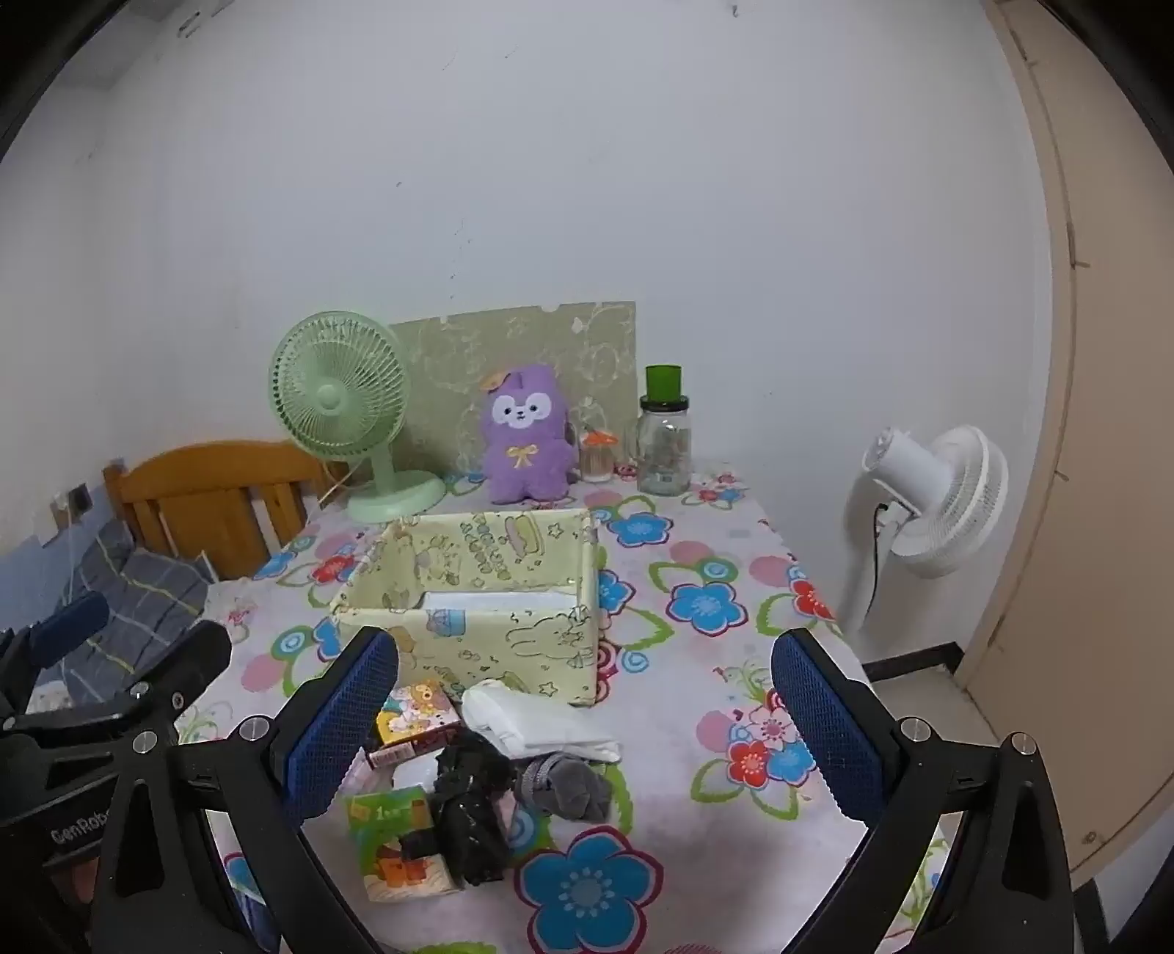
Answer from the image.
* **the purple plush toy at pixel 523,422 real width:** 123mm.
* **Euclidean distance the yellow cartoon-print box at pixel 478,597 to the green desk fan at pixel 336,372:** 349mm.
